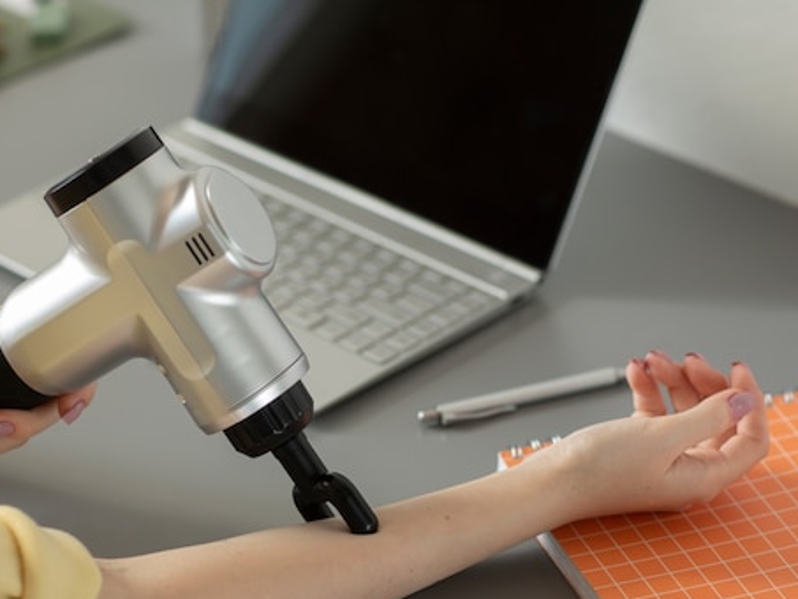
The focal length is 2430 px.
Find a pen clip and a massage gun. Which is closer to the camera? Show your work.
Pen clip: at (476, 413), depth ~ 140.7 cm
Massage gun: at (143, 307), depth ~ 122.2 cm
Comparison: 122.2 < 140.7
Closer: massage gun
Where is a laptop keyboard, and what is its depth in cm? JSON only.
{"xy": [363, 289], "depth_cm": 151.0}
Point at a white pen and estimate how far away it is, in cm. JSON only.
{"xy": [520, 397], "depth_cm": 141.3}
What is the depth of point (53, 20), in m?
1.842
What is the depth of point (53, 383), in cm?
127.2
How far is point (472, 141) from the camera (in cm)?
152.9
